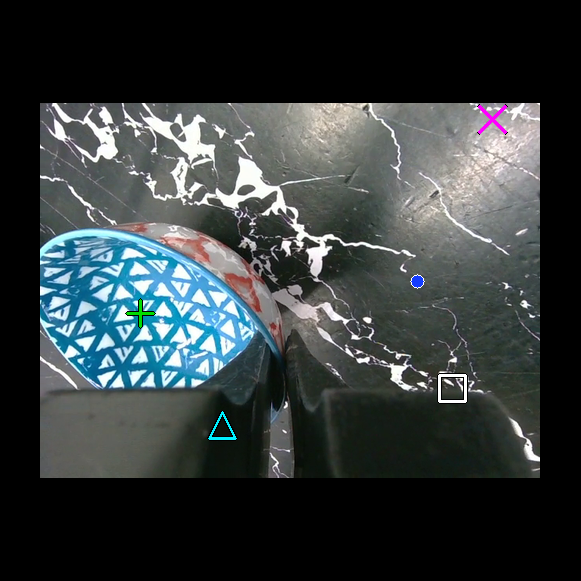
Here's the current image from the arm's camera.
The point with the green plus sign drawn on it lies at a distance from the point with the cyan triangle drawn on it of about 14.5 centimetres.
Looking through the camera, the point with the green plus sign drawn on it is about 17.1 centimetres away.
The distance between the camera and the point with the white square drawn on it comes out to 17.4 centimetres.
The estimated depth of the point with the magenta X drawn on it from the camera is 11.4 centimetres.
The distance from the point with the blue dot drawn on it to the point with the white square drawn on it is 7.1 centimetres.
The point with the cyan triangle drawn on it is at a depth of 4.4 centimetres.
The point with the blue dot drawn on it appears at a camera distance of 15.1 centimetres.
